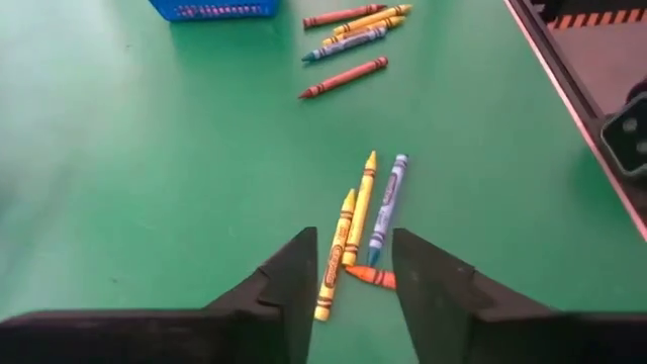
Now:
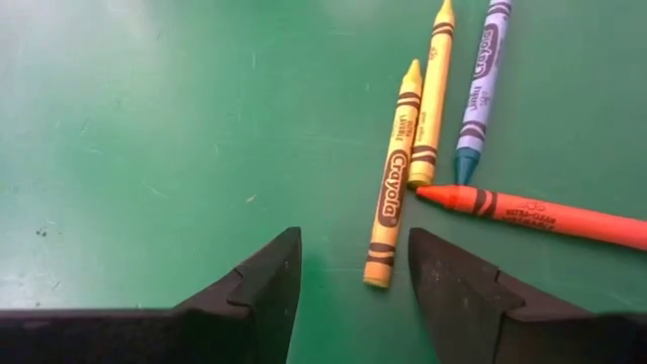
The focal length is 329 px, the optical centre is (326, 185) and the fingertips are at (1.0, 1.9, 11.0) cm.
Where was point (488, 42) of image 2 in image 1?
[391, 184]
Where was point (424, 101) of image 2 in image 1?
[354, 216]
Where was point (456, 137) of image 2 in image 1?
[369, 239]
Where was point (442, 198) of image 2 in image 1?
[358, 273]
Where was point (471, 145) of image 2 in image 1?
[375, 245]
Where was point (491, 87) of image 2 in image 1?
[390, 212]
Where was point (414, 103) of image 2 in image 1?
[348, 217]
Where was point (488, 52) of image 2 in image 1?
[390, 190]
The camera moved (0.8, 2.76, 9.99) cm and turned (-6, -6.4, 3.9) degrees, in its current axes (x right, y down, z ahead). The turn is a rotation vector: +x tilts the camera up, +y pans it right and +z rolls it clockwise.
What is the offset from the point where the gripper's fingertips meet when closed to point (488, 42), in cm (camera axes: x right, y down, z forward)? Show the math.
Same point in image 1: (391, 184)
Lens distortion: small
With the camera's turn undone = (391, 184) rotated by (6, 6.4, -3.9) degrees = (429, 143)
Shift in y = 143 - 42 = 101 px
Pixels from centre = 143 - 185 = -42 px
Depth = (focal length * move down - pixels from centre * move ahead) / shift = (329 * 2.76 - (-42) * 9.99) / 101 = (908.04 - (-419.58)) / 101 = 1327.62 / 101 = 13.1 cm
Right of the camera = (x - centre x) * depth / focal length = (488 - 326) * 13.1 / 329 = 6.5 cm
Down from the camera = (y - centre y) * depth / focal length = (42 - 185) * 13.1 / 329 = -5.7 cm
From the fingertips = (right, down, depth) - fingertips = (6.5, -5.7, 13.1) - (1.0, 1.9, 11.0) = (5.5, -7.6, 2.1) cm
If I closed now, would that point be between the fingertips? no
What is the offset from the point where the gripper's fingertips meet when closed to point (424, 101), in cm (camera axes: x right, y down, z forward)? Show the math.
Same point in image 1: (354, 216)
Lens distortion: small
With the camera's turn undone = (354, 216) rotated by (6, 6.4, -3.9) degrees = (392, 178)
Shift in y = 178 - 101 = 77 px
Pixels from centre = 178 - 185 = -7 px
Depth = (focal length * move down - pixels from centre * move ahead) / shift = (329 * 2.76 - (-7) * 9.99) / 77 = (908.04 - (-69.93)) / 77 = 977.97 / 77 = 12.7 cm
Right of the camera = (x - centre x) * depth / focal length = (424 - 326) * 12.7 / 329 = 3.8 cm
Down from the camera = (y - centre y) * depth / focal length = (101 - 185) * 12.7 / 329 = -3.2 cm
From the fingertips = (right, down, depth) - fingertips = (3.8, -3.2, 12.7) - (1.0, 1.9, 11.0) = (2.8, -5.1, 1.7) cm
If I closed now, would that point be between the fingertips? no
